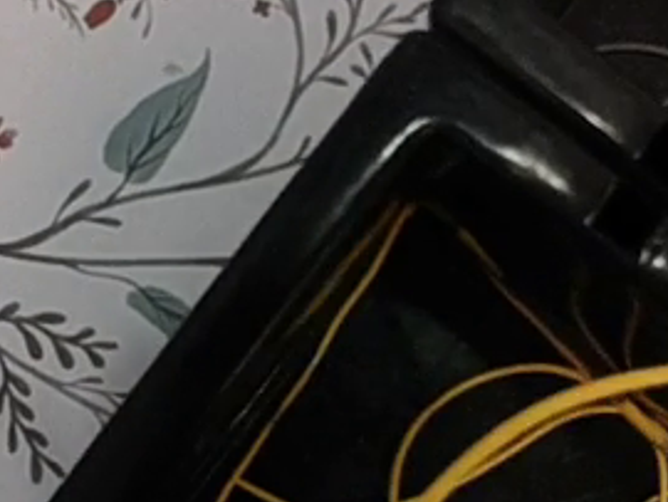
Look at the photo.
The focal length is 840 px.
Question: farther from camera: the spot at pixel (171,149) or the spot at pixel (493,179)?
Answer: The spot at pixel (171,149).

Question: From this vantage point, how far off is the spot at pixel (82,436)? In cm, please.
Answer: 17.4 centimetres.

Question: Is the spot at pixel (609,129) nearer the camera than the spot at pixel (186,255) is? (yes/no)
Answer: Yes.

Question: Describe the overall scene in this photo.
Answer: A glossy black container with raised edges sits on a pale surface printed with branches and leaves. Yellow cables or cords loop around inside the container. The lighting is dim and the picture is slightly blurry.

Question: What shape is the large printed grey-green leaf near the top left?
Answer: It is a teardrop shape that tapers to a pointed tip.

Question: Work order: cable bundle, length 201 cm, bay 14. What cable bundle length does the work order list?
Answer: The work order lists a length of 201 cm.

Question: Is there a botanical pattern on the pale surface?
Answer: Yes, there is.

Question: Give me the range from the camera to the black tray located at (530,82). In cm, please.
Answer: 9.8 centimetres.

